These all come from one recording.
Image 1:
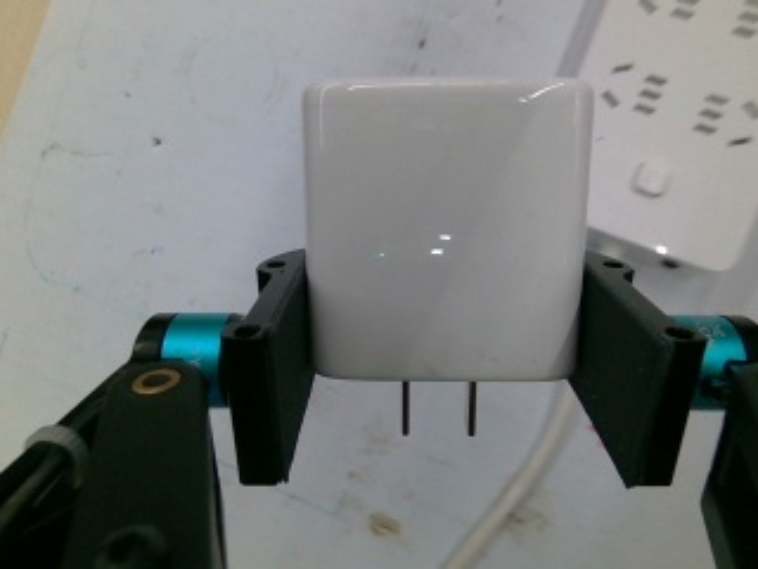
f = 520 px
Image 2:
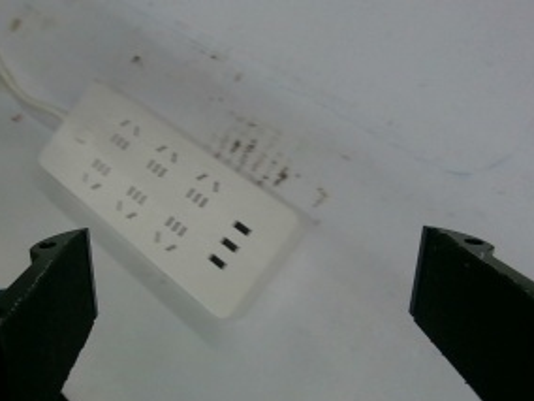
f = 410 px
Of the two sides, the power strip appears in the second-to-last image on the right.
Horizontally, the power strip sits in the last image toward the left.
